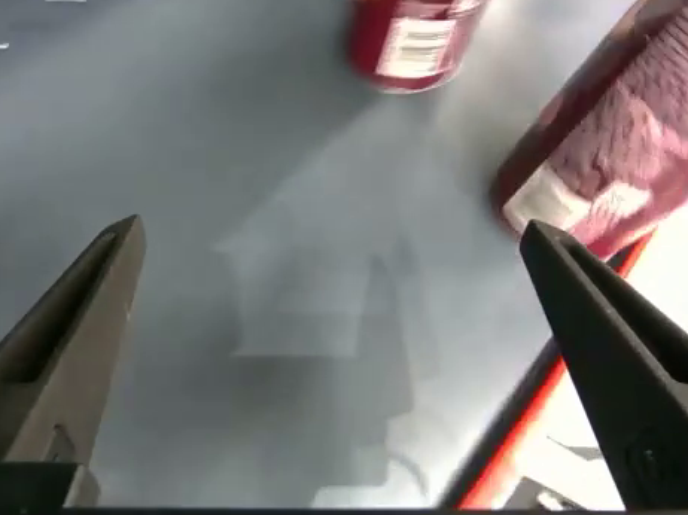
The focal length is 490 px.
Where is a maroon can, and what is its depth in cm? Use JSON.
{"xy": [414, 17], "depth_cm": 21.5}
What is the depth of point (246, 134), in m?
0.240
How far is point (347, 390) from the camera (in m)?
0.191
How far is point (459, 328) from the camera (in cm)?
20.2
